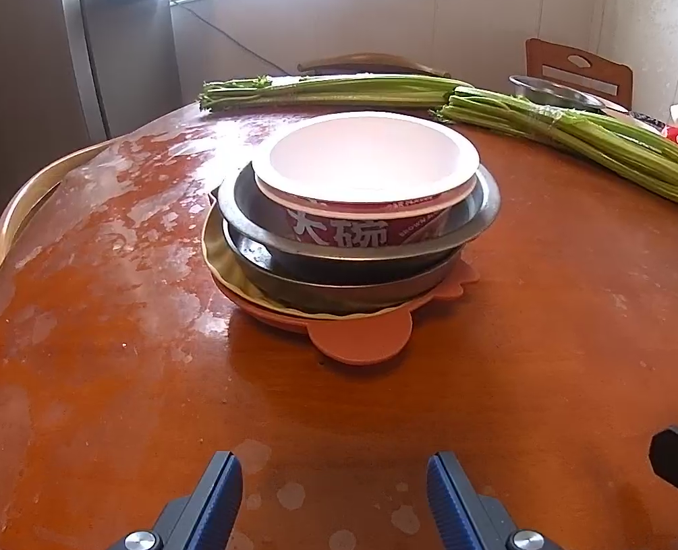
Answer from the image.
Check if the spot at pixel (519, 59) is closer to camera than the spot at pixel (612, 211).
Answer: nope
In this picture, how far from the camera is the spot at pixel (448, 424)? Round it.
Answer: The estimated depth of the spot at pixel (448, 424) from the camera is 17 cm.
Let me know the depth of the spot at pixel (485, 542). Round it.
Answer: From the lens, the spot at pixel (485, 542) is about 7 cm away.
